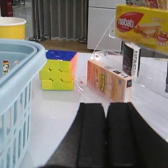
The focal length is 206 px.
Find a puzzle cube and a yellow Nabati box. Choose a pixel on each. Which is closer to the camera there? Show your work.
Puzzle cube: at (58, 70), depth ≈ 56.4 cm
Yellow Nabati box: at (149, 27), depth ≈ 50.4 cm
Depths: 50.4 < 56.4
Closer: yellow Nabati box
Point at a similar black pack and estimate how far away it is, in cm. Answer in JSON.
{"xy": [131, 58], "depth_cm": 49.9}
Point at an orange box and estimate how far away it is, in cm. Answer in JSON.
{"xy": [107, 80], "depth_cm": 52.1}
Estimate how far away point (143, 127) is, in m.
0.091
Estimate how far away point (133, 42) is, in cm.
55.7
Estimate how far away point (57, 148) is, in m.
0.078
